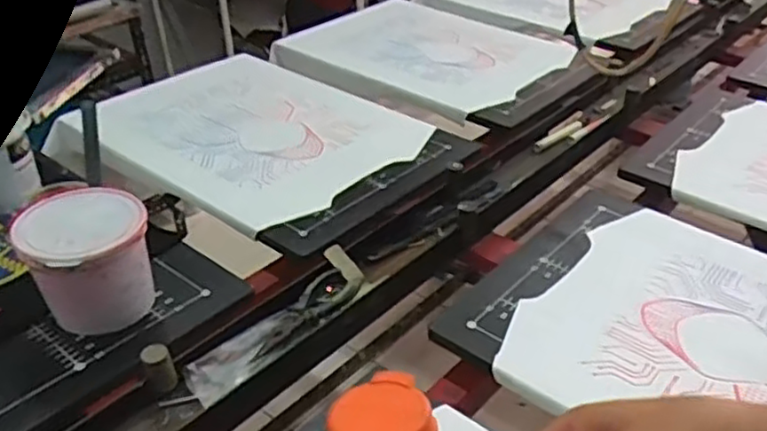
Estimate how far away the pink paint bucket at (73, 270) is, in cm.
73.6
